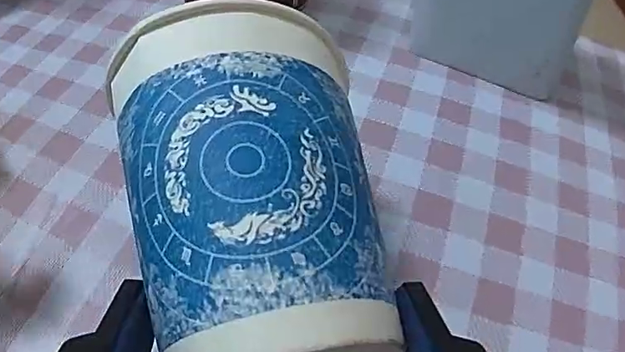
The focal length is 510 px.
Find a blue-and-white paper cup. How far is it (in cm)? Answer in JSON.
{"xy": [249, 186], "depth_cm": 9.7}
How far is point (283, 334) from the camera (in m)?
0.086
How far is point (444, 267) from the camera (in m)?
0.162
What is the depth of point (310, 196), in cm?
9.8
